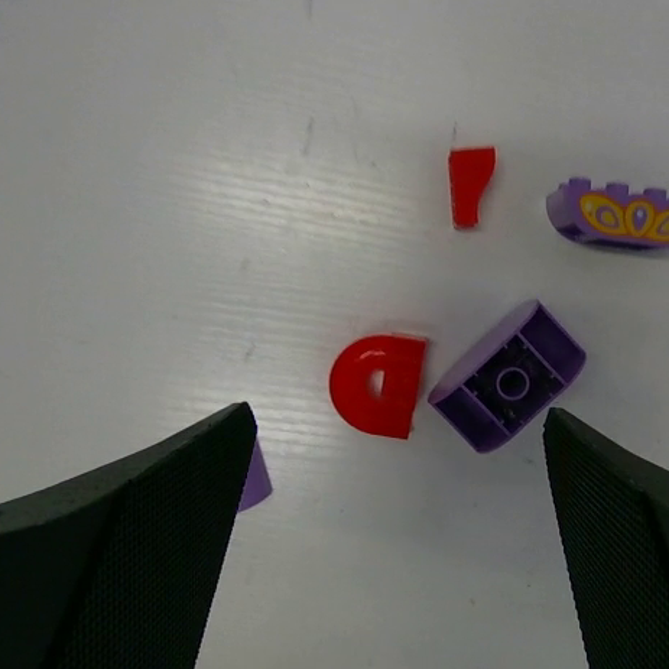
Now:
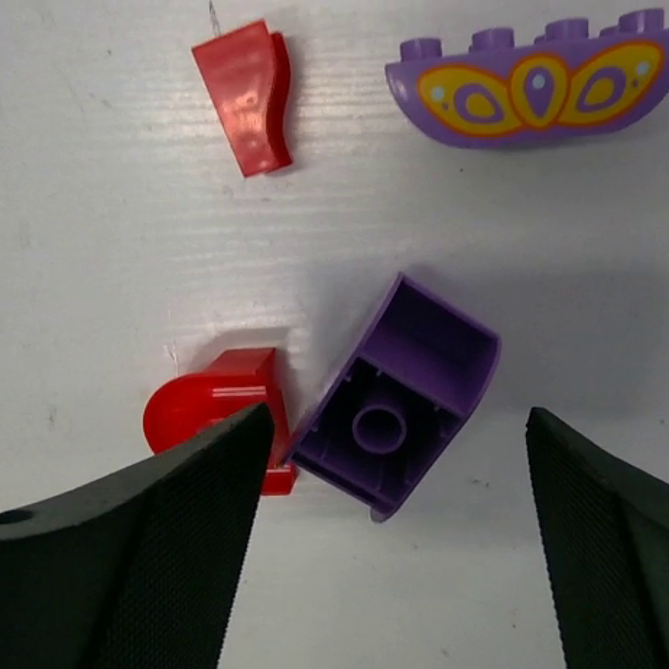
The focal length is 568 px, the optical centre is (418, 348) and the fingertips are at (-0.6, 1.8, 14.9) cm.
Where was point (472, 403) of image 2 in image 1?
[568, 382]
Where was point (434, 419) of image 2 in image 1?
[543, 385]
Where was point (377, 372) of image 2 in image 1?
[524, 346]
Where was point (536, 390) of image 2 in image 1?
[602, 390]
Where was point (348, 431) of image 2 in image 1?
[493, 383]
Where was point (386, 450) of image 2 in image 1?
[514, 398]
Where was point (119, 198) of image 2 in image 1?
[359, 220]
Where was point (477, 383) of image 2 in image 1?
[569, 374]
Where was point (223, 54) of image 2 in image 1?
[467, 159]
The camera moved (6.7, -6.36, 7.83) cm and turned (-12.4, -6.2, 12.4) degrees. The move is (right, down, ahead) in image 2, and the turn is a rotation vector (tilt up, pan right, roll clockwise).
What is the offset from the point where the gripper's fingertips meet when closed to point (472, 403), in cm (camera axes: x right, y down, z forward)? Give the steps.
Match in image 1: (568, 382)
Lens distortion: small
Corrected for the turn = (568, 382) rotated by (12.4, 6.2, -12.4) degrees = (629, 216)
Shift in y = 216 − 403 = -187 px
Pixels from centre = 216 − 348 = -132 px
Depth = (focal length × move down − pixels from centre × move ahead) ÷ shift = (568 × (-6.36) − (-132) × 7.83) ÷ (-187) = (-3612.48 − (-1033.56)) ÷ (-187) = -2578.92 ÷ (-187) = 13.8 cm
Right of the camera = (x − centre x) × depth ÷ focal length = (472 − 418) × 13.8 ÷ 568 = 1.3 cm
Down from the camera = (y − centre y) × depth ÷ focal length = (403 − 348) × 13.8 ÷ 568 = 1.3 cm
From the fingertips = (right, down, depth) − fingertips = (1.3, 1.3, 13.8) − (-0.6, 1.8, 14.9) = (1.9, -0.5, -1.1) cm
Is that point where the fingertips would close? maybe
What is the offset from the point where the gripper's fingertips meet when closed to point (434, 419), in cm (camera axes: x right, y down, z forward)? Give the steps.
Match in image 1: (543, 385)
Lens distortion: small
Corrected for the turn = (543, 385) rotated by (12.4, 6.2, -12.4) degrees = (603, 225)
Shift in y = 225 − 419 = -194 px
Pixels from centre = 225 − 348 = -123 px
Depth = (focal length × move down − pixels from centre × move ahead) ÷ shift = (568 × (-6.36) − (-123) × 7.83) ÷ (-194) = (-3612.48 − (-963.09)) ÷ (-194) = -2649.39 ÷ (-194) = 13.7 cm
Right of the camera = (x − centre x) × depth ÷ focal length = (434 − 418) × 13.7 ÷ 568 = 0.4 cm
Down from the camera = (y − centre y) × depth ÷ focal length = (419 − 348) × 13.7 ÷ 568 = 1.7 cm
From the fingertips = (right, down, depth) − fingertips = (0.4, 1.7, 13.7) − (-0.6, 1.8, 14.9) = (1.0, -0.1, -1.2) cm
Is that point where the fingertips would close? yes
